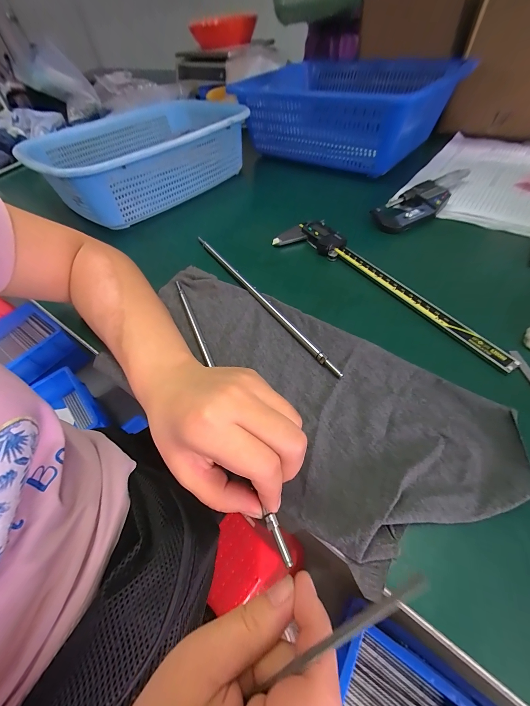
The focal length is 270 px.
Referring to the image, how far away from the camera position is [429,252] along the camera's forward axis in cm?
38.8

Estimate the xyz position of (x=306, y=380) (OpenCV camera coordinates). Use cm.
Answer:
(3.4, 2.3, 22.0)

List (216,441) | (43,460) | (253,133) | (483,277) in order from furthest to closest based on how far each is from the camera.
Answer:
(253,133) → (483,277) → (43,460) → (216,441)

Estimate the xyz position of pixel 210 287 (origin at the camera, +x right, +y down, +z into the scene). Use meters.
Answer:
(-0.061, -0.073, 0.294)

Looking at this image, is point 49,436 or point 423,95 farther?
point 423,95

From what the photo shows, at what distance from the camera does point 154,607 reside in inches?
8.46

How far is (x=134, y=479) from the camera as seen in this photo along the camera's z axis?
296 mm

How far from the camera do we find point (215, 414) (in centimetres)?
13.9

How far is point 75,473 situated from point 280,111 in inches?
22.06

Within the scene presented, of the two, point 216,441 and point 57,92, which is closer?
point 216,441

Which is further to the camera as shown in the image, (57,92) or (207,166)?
(57,92)

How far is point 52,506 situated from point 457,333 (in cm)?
37.2

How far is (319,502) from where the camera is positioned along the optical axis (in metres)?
0.167

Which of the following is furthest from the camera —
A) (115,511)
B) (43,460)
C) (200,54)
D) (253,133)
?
(200,54)

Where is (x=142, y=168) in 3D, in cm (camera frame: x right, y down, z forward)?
(-16.4, -24.6, 35.5)

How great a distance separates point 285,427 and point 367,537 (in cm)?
7.5

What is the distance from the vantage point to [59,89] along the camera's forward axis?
2.387ft

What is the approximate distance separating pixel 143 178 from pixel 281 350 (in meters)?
0.327

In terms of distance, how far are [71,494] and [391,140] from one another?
644mm

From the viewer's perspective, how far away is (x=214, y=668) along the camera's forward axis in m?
0.116

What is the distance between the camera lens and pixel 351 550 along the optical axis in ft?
0.482

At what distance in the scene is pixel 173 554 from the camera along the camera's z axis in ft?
0.792
